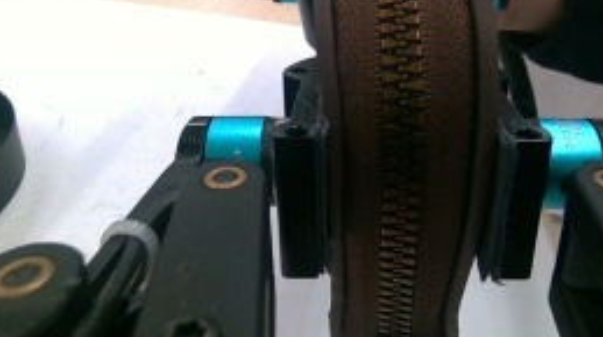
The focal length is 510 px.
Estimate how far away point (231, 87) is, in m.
0.388
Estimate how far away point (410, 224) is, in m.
0.085
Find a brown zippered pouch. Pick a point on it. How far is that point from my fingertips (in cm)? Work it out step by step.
Where the fingertips would meet: pixel (390, 128), depth ≈ 11.4 cm
Brown zippered pouch: pixel (406, 38), depth ≈ 8.0 cm
Ahead = object depth - fingertip depth = 8.0 - 11.4 = -3.4 cm
Right of the fingertips ≈ 0.0 cm
Down from the fingertips ≈ -1.6 cm
Total distance = √(ahead² + right² + down²) = √((-3.4)² + 0.0² + (-1.6)²) = 3.8 cm
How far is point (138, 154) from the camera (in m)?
0.307
